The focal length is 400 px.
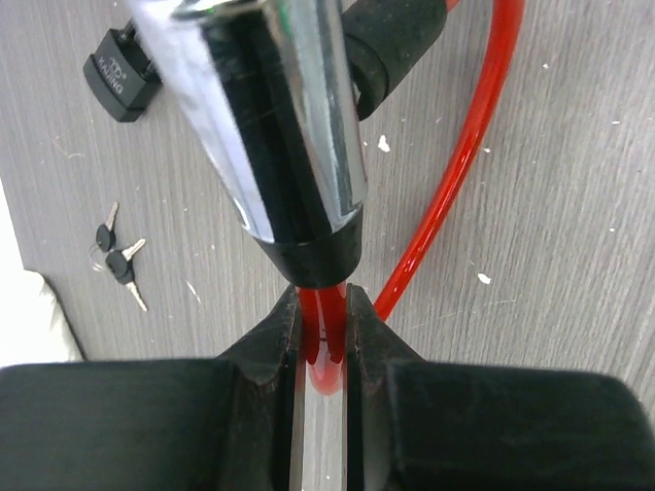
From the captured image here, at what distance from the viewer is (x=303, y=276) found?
3.48 inches

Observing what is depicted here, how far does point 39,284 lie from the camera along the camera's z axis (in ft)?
1.70

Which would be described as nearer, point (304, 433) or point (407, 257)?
point (304, 433)

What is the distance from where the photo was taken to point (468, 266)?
25.8 centimetres

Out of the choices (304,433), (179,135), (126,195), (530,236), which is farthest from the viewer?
(126,195)

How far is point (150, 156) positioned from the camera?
0.36m

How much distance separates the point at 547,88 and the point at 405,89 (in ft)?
0.25

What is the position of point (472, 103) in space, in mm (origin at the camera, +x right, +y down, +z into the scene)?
(81, -80, 226)

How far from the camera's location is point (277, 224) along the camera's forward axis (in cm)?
7.4

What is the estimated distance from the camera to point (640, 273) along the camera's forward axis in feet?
0.70

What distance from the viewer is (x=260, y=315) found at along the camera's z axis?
36.1 centimetres

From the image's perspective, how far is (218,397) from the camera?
3.3 cm

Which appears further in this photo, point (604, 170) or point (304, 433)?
point (604, 170)

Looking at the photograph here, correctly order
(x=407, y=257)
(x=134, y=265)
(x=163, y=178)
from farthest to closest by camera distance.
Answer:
(x=134, y=265) → (x=163, y=178) → (x=407, y=257)

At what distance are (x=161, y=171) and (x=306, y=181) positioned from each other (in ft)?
1.10

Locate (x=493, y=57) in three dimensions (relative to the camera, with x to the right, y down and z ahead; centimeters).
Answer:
(8.7, -9.9, 21.0)

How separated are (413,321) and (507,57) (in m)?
0.17

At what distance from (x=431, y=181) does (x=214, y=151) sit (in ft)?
0.68

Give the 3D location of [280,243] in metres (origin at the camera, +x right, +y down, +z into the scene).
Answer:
(-0.009, 0.000, 0.078)

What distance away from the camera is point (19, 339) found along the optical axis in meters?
0.51

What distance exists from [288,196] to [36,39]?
46.7cm

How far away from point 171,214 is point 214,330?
0.12m
